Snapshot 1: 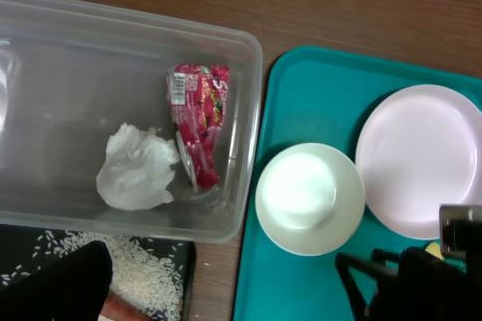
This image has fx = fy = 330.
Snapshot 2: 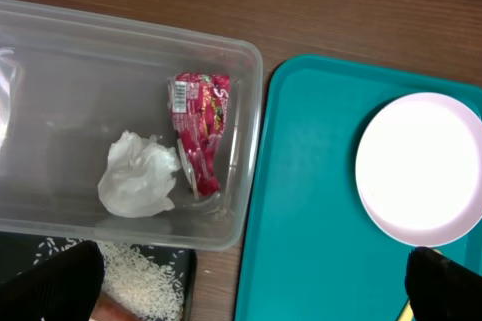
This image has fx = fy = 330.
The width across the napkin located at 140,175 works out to 7.2 cm.
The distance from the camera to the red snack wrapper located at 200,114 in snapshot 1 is 36.1 cm.
